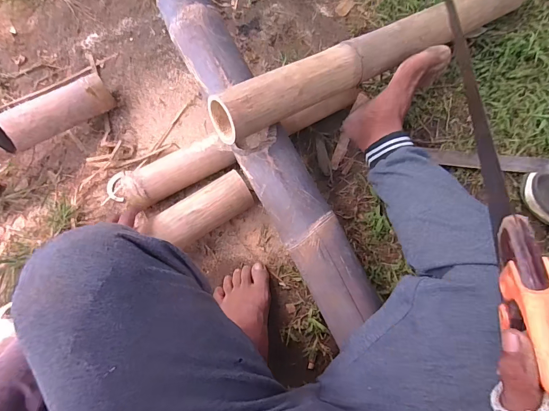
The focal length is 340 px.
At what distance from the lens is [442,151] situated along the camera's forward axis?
2.362 ft

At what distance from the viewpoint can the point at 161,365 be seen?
278 mm

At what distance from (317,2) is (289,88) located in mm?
461

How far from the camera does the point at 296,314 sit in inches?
25.27

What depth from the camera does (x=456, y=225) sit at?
460 mm

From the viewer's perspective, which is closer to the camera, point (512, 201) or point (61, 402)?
point (61, 402)

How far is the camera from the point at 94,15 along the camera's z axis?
815 mm

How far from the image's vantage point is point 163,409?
282 mm

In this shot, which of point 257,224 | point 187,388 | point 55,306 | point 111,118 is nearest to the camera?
point 55,306

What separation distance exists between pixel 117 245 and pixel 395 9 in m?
0.871

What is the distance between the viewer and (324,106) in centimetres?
68.8

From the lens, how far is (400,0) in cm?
85.1

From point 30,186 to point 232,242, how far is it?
45.4cm

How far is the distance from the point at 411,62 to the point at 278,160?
296mm

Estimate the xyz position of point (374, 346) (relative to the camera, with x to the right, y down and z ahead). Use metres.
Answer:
(0.131, 0.185, 0.443)

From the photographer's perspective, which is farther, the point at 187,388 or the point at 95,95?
the point at 95,95

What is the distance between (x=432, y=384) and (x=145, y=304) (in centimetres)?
33.0

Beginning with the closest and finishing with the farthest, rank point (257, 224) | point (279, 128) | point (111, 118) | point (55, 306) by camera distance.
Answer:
point (55, 306) < point (279, 128) < point (257, 224) < point (111, 118)

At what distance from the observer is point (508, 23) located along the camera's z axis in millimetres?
842

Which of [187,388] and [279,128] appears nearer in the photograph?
[187,388]

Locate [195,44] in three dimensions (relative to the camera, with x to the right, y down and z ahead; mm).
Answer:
(-133, -272, 585)

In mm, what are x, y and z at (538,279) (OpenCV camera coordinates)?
(208, 58, 268)

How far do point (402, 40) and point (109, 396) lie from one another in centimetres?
70.0
